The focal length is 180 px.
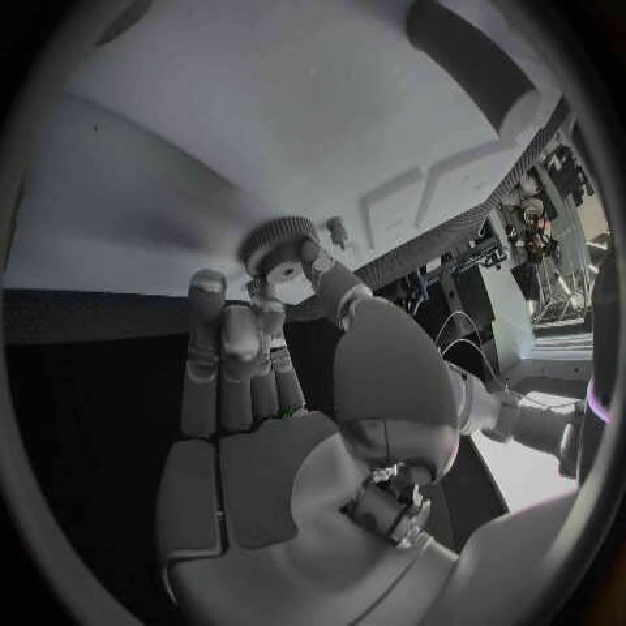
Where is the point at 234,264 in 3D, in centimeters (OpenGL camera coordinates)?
(-6.0, 3.2, -13.4)

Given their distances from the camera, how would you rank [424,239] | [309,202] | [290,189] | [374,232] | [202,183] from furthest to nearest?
[424,239], [374,232], [309,202], [290,189], [202,183]

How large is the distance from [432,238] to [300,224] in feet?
1.023

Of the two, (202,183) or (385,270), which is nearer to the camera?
(202,183)

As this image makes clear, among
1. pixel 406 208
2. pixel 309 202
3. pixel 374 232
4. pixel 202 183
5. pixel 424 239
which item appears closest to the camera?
pixel 202 183

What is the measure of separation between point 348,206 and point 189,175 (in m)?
0.108

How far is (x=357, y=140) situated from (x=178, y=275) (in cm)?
13.8

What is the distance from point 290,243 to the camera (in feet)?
0.394

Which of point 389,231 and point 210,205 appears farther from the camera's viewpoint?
point 389,231

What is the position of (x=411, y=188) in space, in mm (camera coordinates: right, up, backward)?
(80, 77, -110)

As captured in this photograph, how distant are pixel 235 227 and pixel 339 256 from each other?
0.434 feet

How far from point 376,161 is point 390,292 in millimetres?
1289

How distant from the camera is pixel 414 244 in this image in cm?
28.3

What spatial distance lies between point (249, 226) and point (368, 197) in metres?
0.087

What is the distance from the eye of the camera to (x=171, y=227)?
0.073 meters

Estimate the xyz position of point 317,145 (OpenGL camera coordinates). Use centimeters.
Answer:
(0.4, 5.5, -6.0)

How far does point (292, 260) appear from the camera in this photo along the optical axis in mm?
125

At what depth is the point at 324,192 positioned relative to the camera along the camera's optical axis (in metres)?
0.101

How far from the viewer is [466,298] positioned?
2.616ft

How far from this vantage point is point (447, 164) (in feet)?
0.307

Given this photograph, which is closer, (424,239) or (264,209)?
(264,209)

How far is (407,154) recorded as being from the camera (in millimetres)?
84

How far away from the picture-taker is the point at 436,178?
105 millimetres
